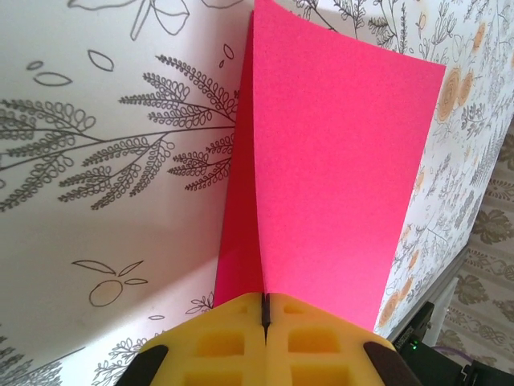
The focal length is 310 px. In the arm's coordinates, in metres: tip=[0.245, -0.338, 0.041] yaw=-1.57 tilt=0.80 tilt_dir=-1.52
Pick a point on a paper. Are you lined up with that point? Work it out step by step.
Paper: pixel (337, 177)
Going straight down, the gripper lands at: (219, 275)
Gap right in the image ≈ 0.037 m
Gap up in the image ≈ 0.031 m
Image right, in the arm's axes = (cos(yaw), sin(yaw)) = (cos(-1.57), sin(-1.57)) = (0.001, -1.000)
Image up, in the arm's axes = (-sin(yaw), cos(yaw)) = (1.000, 0.001)
Move = gap right × image right + gap up × image up = 0.037 × (0.001, -1.000) + 0.031 × (1.000, 0.001) = (0.031, -0.037) m
New position = tip + move = (0.245, -0.338) + (0.031, -0.037) = (0.276, -0.375) m
Length of the move = √(0.031² + (-0.037)²) = 0.048 m
Lined up (within 0.02 m)? 0.048 ≥ 0.02, so no
